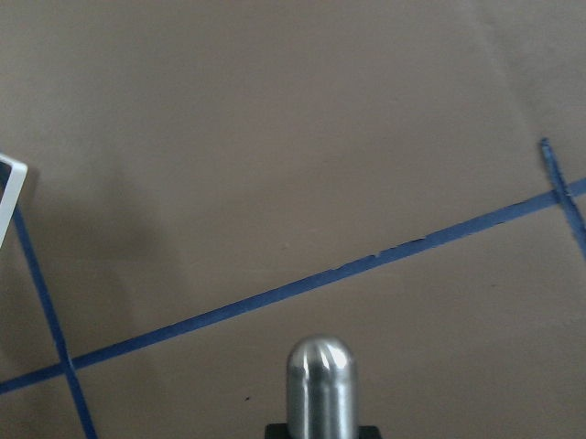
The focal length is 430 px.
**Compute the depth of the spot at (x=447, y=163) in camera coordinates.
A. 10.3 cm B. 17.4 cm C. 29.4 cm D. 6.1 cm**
C

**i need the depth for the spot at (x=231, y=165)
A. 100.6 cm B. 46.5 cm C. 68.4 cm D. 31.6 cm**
D

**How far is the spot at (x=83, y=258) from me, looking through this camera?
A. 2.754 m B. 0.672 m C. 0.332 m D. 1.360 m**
C

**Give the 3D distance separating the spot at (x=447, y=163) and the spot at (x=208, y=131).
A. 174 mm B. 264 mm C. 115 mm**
A

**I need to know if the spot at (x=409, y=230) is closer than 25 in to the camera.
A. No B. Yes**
B

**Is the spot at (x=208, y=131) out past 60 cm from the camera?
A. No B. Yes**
A

